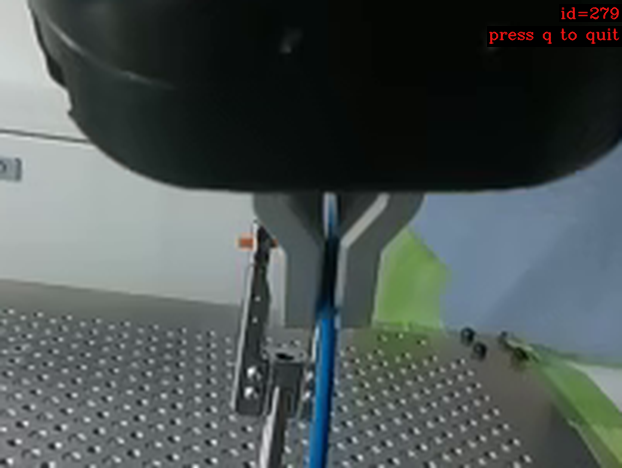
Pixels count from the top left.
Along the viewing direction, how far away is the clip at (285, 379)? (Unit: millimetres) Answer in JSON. {"estimate_mm": 303}
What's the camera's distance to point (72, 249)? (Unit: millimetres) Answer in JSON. {"estimate_mm": 1160}
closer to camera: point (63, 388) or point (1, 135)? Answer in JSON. {"estimate": "point (63, 388)"}
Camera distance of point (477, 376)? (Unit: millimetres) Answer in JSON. {"estimate_mm": 653}
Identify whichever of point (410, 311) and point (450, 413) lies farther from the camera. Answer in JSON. {"estimate": "point (410, 311)"}
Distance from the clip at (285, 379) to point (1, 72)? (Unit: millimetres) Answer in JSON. {"estimate_mm": 1133}
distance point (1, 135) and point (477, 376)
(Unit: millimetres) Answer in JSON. {"estimate_mm": 703}
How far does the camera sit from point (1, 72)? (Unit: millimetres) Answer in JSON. {"estimate_mm": 1315}
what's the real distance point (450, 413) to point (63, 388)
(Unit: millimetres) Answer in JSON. {"estimate_mm": 237}
